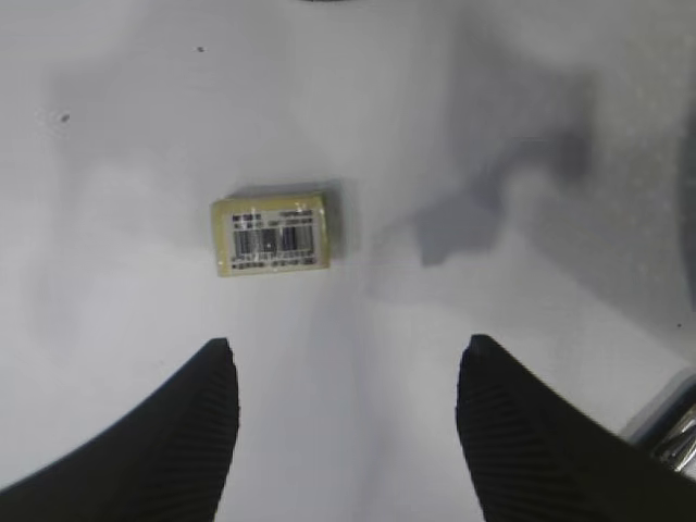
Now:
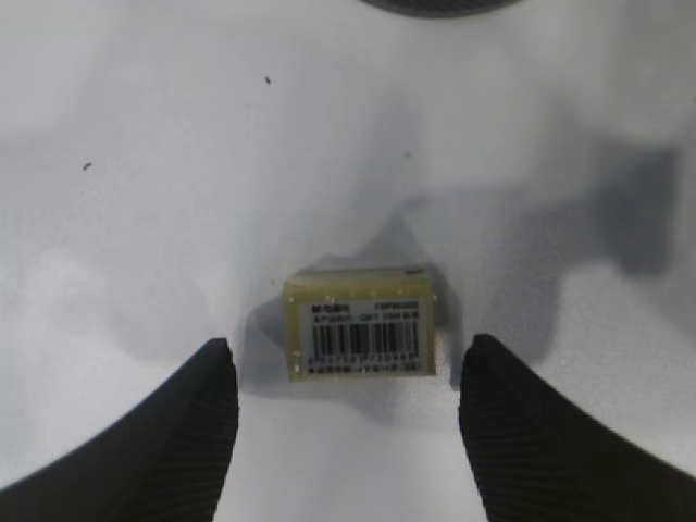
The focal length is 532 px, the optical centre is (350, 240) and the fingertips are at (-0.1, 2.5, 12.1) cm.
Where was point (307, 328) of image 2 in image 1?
[229, 233]
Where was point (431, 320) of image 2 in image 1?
[323, 224]
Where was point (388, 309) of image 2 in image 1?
[290, 216]
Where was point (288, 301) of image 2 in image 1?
[214, 216]
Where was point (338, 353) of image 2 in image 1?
[254, 252]
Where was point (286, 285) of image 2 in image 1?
[212, 206]
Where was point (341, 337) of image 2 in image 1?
[256, 240]
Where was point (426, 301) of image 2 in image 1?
[318, 210]
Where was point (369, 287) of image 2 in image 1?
[274, 203]
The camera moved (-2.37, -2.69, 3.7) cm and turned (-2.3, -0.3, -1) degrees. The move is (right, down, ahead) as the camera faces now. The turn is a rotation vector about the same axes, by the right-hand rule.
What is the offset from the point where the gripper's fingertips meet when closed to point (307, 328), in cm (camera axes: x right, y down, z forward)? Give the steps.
In image 1: (229, 233)
Lens distortion: small
With the camera's turn undone = (229, 233) rotated by (2.3, 0.3, 1) degrees = (232, 210)
Parallax in y = 210 - 328 = -118 px
Pixels from centre = 210 - 240 = -30 px
Depth = (focal length * move down - pixels from centre * move ahead) / parallax = (532 * (-2.69) - (-30) * 3.7) / (-118) = (-1431.08 - (-111)) / (-118) = -1320.08 / (-118) = 11.2 cm
Right of the camera = (x - centre x) * depth / focal length = (307 - 350) * 11.2 / 532 = -0.9 cm
Down from the camera = (y - centre y) * depth / focal length = (328 - 240) * 11.2 / 532 = 1.9 cm
Offset = (right, down, depth) - fingertips = (-0.9, 1.9, 11.2) - (-0.1, 2.5, 12.1) = (-0.8, -0.6, -0.9) cm
Would the fingertips close on that exact spot? yes
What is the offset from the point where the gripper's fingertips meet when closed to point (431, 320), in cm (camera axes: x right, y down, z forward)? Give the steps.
In image 1: (323, 224)
Lens distortion: small
With the camera's turn undone = (323, 224) rotated by (2.3, 0.3, 1) degrees = (326, 202)
Parallax in y = 202 - 320 = -118 px
Pixels from centre = 202 - 240 = -38 px
Depth = (focal length * move down - pixels from centre * move ahead) / parallax = (532 * (-2.69) - (-38) * 3.7) / (-118) = (-1431.08 - (-140.6)) / (-118) = -1290.48 / (-118) = 10.9 cm
Right of the camera = (x - centre x) * depth / focal length = (431 - 350) * 10.9 / 532 = 1.7 cm
Down from the camera = (y - centre y) * depth / focal length = (320 - 240) * 10.9 / 532 = 1.6 cm
Offset = (right, down, depth) - fingertips = (1.7, 1.6, 10.9) - (-0.1, 2.5, 12.1) = (1.8, -0.9, -1.2) cm
Would the fingertips close on that exact spot? maybe
